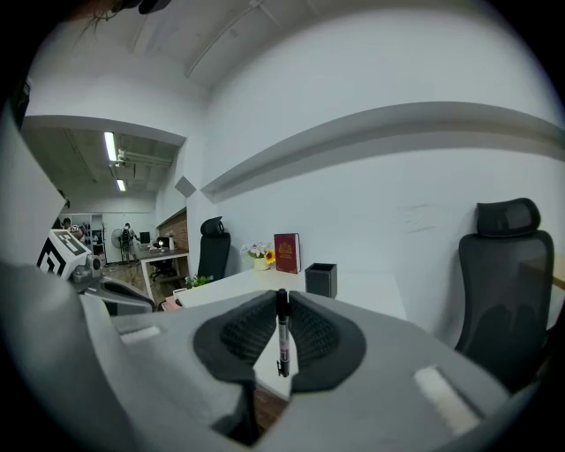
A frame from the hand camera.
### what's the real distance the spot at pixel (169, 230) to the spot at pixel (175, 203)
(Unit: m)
1.445 m

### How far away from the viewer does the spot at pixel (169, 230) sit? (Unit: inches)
115.5 in

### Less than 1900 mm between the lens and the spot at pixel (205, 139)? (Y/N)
Y

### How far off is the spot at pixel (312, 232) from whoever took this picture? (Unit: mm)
729 mm

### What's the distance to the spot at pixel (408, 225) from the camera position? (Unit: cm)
46.3 cm

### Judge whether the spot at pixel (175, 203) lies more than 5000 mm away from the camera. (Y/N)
N

